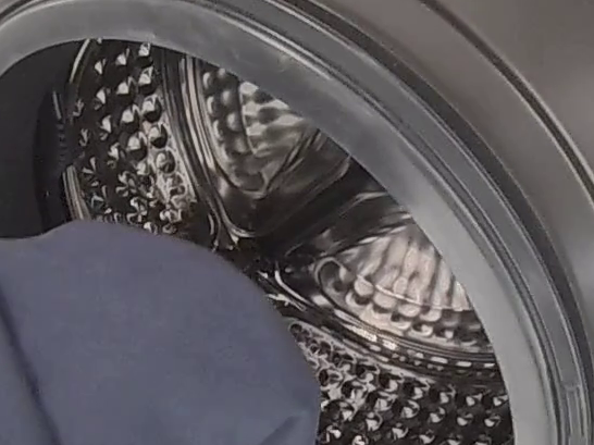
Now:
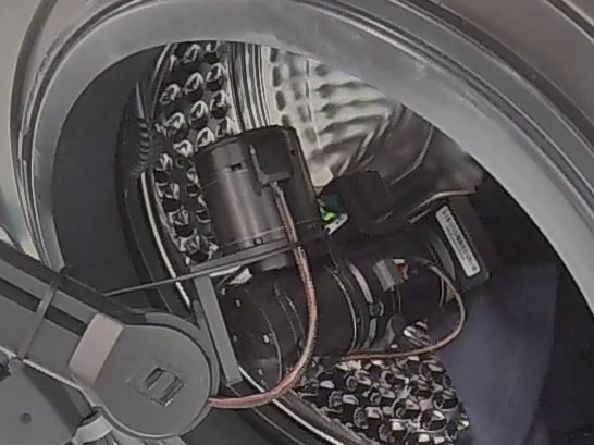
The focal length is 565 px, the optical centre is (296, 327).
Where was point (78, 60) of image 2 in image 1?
out of view
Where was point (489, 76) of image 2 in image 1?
[353, 67]
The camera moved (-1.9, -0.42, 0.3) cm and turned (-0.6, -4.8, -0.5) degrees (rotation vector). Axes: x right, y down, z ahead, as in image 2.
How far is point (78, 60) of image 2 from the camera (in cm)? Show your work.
In image 1: out of view, so can't triangulate
Depth by eye ≈ 18.1 cm
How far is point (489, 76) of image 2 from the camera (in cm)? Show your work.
In image 1: (353, 67)
Lens distortion: too large to triangulate
Depth by eye ≈ 11.4 cm
